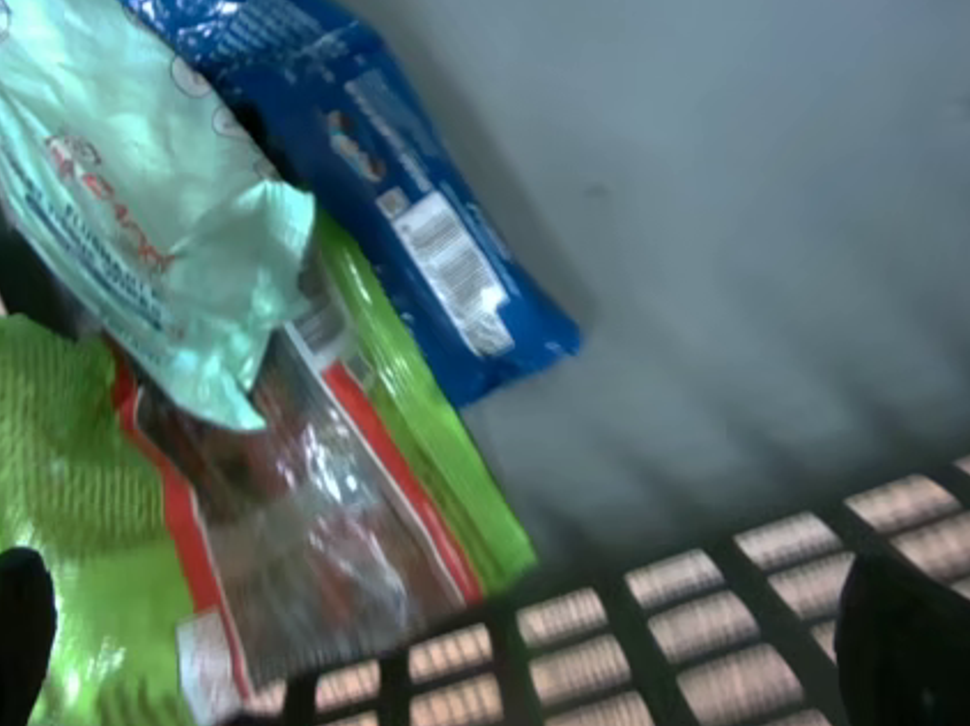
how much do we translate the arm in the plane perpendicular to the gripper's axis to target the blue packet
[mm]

To point right at the blue packet, I need to shift 37 mm to the left and 51 mm up.

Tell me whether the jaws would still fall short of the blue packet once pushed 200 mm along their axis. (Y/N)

N

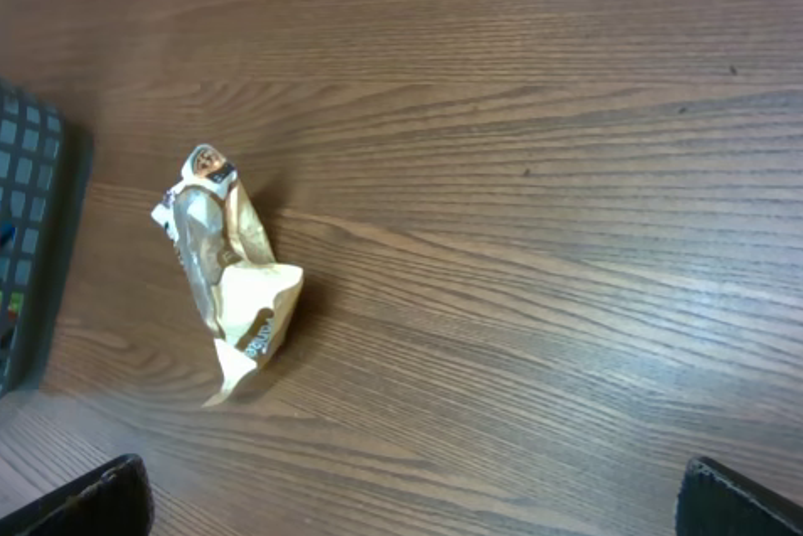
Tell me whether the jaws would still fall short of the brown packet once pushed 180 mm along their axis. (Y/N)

Y

